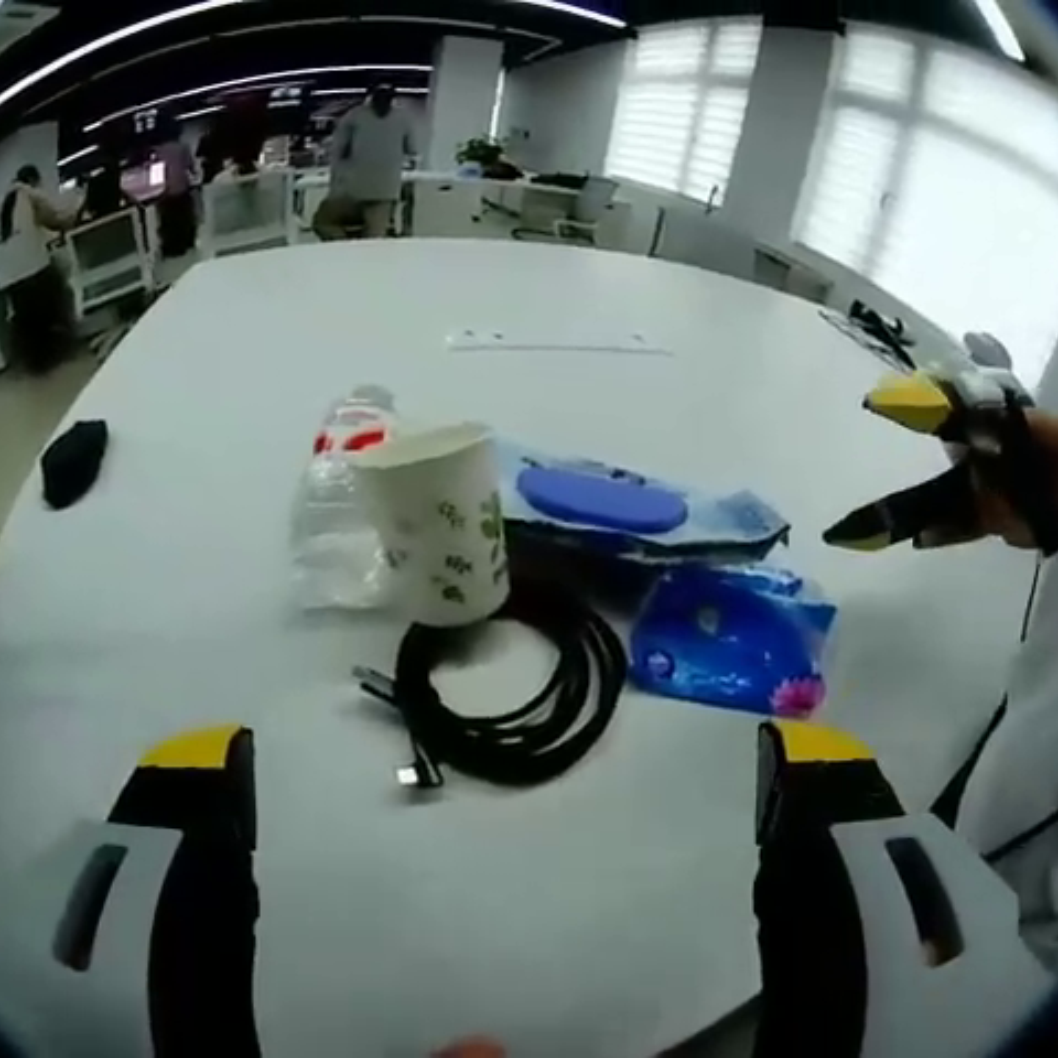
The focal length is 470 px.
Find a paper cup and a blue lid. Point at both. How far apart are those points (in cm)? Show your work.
Paper cup: at (439, 523), depth ≈ 18.9 cm
Blue lid: at (635, 508), depth ≈ 26.7 cm
Gap across the image ≈ 10.4 cm
Depth gap = 26.7 - 18.9 = 7.8 cm
Total distance = √(gap across the image² + depth gap²) = √(10.4² + 7.8²) = 13.0 cm
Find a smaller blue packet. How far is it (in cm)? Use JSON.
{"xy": [732, 640], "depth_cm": 24.5}
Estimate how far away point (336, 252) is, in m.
0.74
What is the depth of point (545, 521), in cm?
24.9
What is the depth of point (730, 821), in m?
0.18
